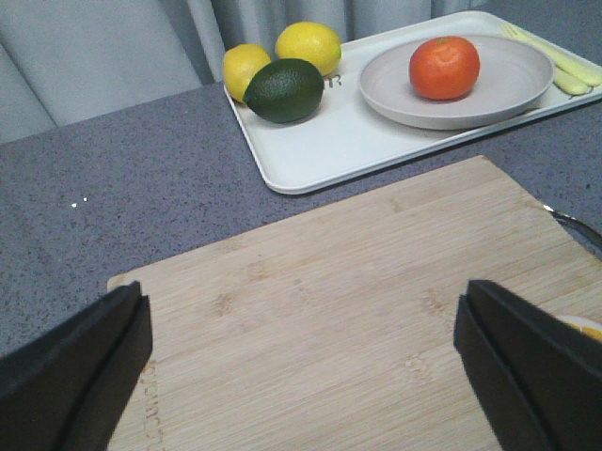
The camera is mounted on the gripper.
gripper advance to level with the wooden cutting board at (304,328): 0.155 meters
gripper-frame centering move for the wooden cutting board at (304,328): right 0.004 meters and down 0.106 meters
